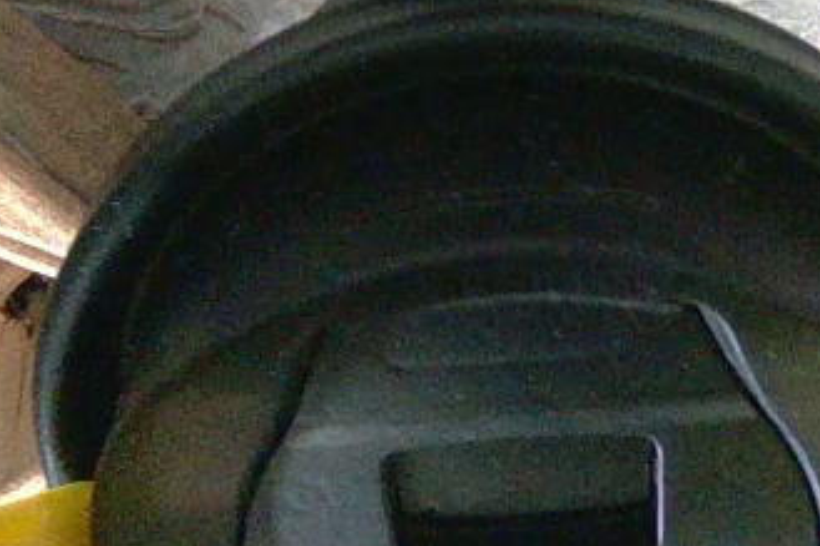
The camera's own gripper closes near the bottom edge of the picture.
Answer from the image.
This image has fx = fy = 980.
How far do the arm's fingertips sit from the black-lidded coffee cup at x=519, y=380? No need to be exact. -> About 0.03 metres.
